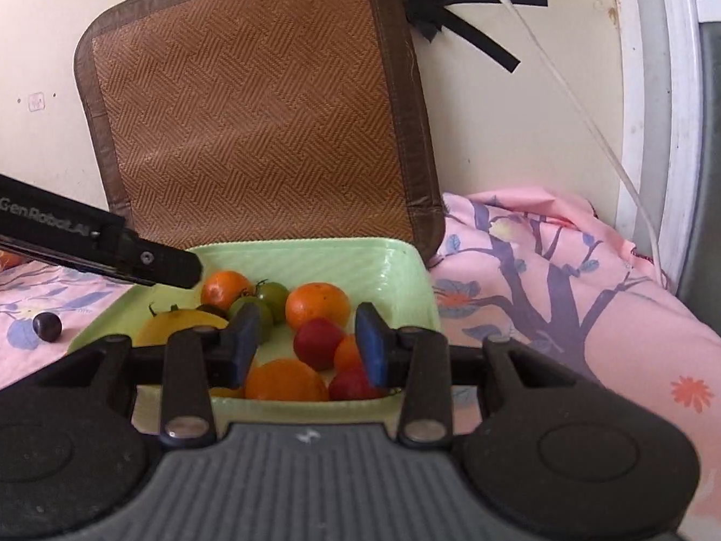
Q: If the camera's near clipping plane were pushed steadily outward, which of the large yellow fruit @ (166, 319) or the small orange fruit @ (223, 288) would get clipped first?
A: the large yellow fruit
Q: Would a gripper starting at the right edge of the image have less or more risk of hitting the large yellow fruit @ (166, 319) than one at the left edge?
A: less
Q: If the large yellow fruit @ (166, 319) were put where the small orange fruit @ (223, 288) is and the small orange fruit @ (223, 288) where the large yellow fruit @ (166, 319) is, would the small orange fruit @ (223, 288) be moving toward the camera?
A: yes
